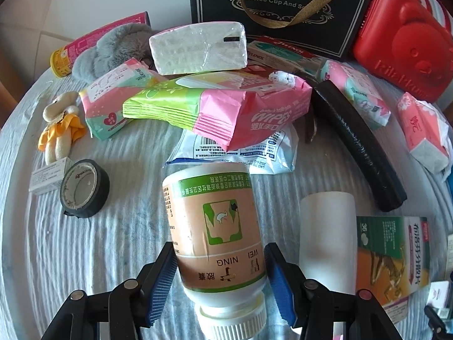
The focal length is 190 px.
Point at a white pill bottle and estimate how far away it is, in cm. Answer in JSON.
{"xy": [210, 204], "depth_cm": 8.9}
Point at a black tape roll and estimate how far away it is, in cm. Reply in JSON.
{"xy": [84, 189], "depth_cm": 16.1}
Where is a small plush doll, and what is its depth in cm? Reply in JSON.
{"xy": [65, 128], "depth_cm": 16.4}
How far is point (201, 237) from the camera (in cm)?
8.9
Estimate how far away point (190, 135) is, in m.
0.161
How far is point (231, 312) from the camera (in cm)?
8.8
